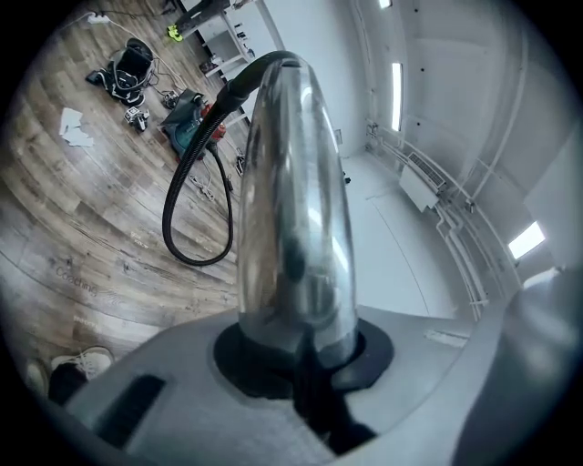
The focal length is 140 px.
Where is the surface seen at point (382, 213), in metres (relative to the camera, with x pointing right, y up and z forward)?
(1.740, 0.368, 2.477)

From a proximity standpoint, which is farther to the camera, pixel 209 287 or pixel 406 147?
pixel 406 147

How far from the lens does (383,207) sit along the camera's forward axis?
2535mm

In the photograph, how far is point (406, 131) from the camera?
77.33 inches

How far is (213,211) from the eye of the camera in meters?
1.14

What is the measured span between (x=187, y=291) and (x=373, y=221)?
287.0 centimetres

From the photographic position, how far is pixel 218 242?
3.612 ft

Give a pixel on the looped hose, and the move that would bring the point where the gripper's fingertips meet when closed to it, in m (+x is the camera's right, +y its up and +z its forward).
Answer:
(197, 214), offset (-0.779, 0.191, 0.840)

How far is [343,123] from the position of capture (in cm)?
283.3

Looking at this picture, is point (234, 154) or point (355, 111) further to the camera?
point (355, 111)

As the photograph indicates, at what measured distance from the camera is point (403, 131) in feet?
6.59

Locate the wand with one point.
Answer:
[292, 200]

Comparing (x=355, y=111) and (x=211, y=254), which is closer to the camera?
(x=211, y=254)

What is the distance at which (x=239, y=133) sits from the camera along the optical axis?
83.93 inches

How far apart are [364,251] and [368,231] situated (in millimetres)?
415

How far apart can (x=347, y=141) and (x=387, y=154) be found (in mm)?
1130

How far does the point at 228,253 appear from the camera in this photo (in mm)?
1200

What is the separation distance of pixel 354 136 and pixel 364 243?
2.97 m

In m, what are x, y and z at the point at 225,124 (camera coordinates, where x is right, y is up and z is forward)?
(-1.098, 1.703, 1.710)
